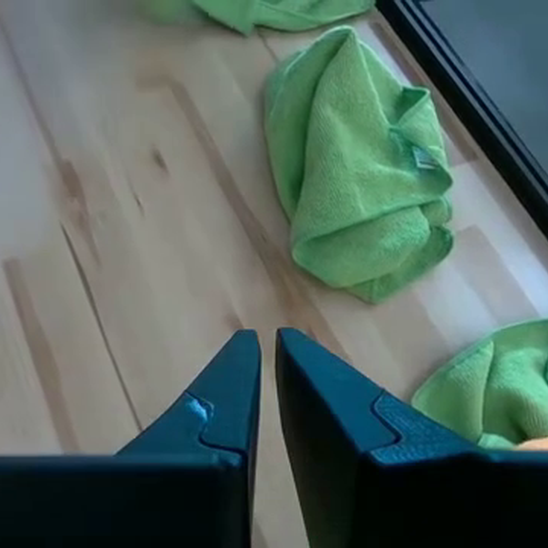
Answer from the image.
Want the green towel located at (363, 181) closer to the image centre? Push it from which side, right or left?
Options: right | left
right

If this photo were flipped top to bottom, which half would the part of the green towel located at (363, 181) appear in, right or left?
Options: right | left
right

